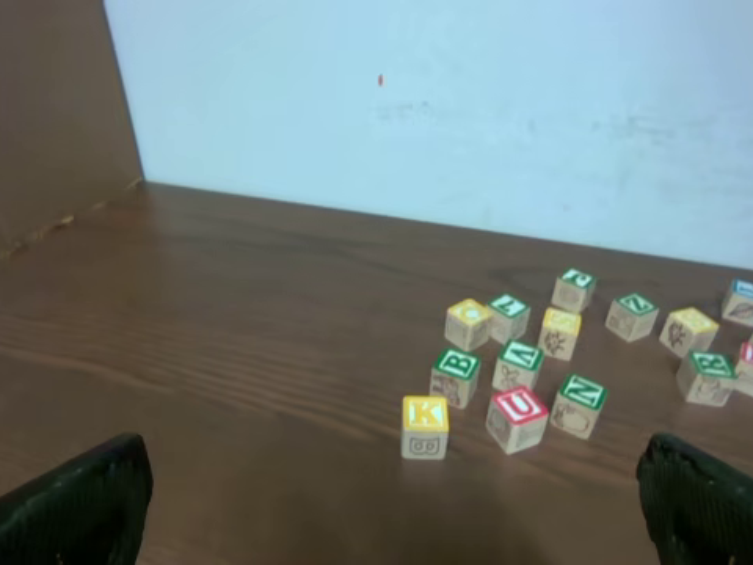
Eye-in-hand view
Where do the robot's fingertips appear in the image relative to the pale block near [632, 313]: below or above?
below
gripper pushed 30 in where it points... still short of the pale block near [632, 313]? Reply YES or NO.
NO
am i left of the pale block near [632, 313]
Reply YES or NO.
YES
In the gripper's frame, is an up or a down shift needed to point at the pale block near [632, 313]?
down
